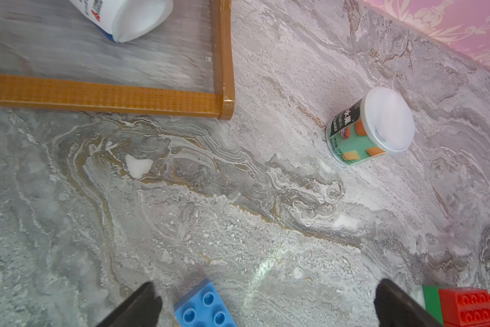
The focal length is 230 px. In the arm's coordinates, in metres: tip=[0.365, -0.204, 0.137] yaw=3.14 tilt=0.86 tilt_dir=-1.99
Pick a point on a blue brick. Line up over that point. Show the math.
Blue brick: pixel (212, 325)
Where the gripper would land: (207, 262)
Offset right in the image ≈ 0.002 m
Offset up in the image ≈ -0.040 m
Image right, in the arm's axes = (cos(yaw), sin(yaw)) = (cos(3.14), sin(3.14)) = (-1.000, 0.002)
Image up, in the arm's axes = (-sin(yaw), cos(yaw)) = (-0.002, -1.000)
Move = offset right × image right + offset up × image up = 0.002 × (-1.000, 0.002) + (-0.040) × (-0.002, -1.000) = (-0.002, 0.040) m
Target = tip + move = (0.365, -0.204) + (-0.002, 0.040) = (0.363, -0.164) m
Length of the move = √((-0.002)² + 0.040²) = 0.040 m
Lined up before moving (within 0.02 m)? 0.040 ≥ 0.02, so no
